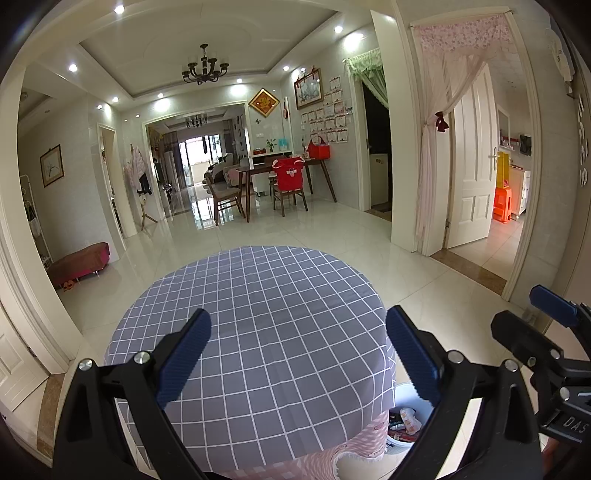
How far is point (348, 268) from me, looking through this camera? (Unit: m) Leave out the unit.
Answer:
0.51
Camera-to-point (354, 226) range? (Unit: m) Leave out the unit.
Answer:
2.58
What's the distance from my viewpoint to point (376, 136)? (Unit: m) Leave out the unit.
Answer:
2.66
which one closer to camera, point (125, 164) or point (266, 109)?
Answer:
point (125, 164)
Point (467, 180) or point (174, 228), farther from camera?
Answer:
point (174, 228)
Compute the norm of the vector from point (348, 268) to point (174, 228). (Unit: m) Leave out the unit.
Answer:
3.67
